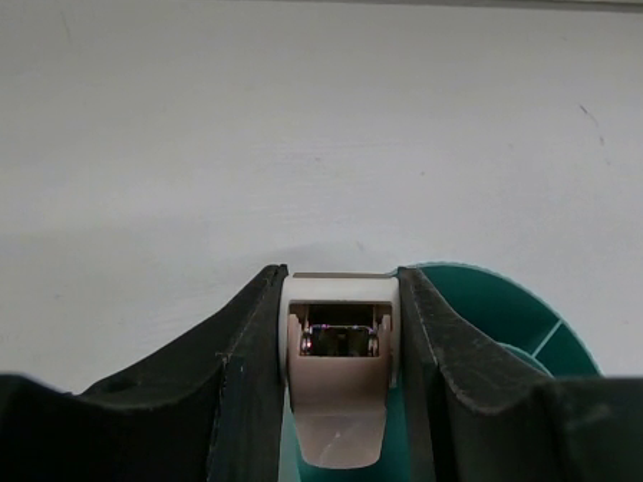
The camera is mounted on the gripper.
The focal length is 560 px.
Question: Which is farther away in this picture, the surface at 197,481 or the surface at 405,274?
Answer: surface at 405,274

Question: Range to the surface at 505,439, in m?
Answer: 0.047

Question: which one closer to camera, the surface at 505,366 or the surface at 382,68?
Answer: surface at 505,366

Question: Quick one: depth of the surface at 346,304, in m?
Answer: 0.130

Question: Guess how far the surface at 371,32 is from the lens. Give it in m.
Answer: 0.433

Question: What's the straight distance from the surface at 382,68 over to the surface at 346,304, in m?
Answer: 0.328

